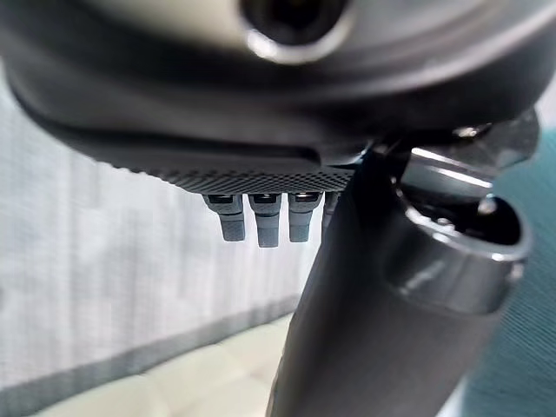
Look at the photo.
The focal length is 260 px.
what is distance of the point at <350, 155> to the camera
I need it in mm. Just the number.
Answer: 66
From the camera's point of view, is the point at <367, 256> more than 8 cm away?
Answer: No
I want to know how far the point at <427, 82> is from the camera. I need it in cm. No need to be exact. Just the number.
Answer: 5
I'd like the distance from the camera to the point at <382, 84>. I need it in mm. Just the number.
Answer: 48
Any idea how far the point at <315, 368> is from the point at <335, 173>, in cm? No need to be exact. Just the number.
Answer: 6
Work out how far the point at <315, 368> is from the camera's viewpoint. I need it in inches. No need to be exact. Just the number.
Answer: 3
